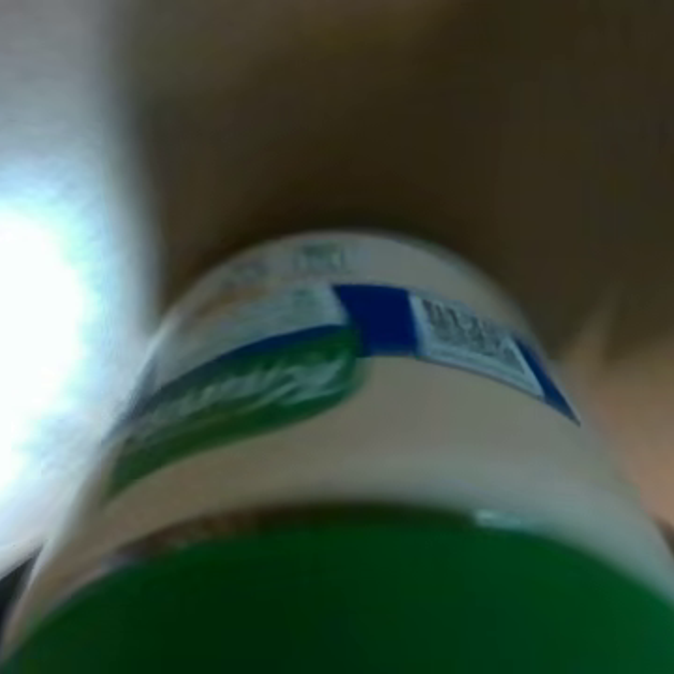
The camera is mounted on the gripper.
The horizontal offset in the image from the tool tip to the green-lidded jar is 0.3 centimeters to the right.
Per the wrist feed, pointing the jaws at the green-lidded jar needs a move up.
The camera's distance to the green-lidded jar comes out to 5.6 centimeters.
